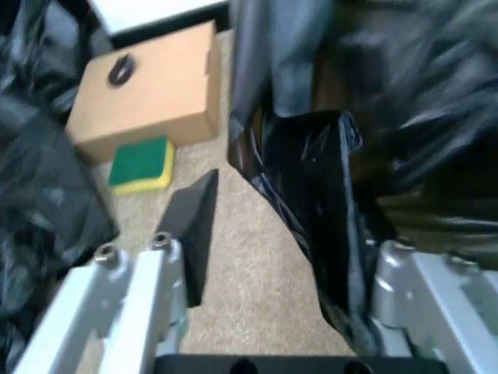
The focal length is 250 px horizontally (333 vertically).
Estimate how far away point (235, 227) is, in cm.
38.9
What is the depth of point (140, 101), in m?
0.466
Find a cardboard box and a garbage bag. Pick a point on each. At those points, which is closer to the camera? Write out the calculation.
Cardboard box: pixel (170, 97), depth ≈ 45.0 cm
Garbage bag: pixel (56, 221), depth ≈ 39.4 cm
Comparison: 39.4 < 45.0
Answer: garbage bag
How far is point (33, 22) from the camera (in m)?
0.488
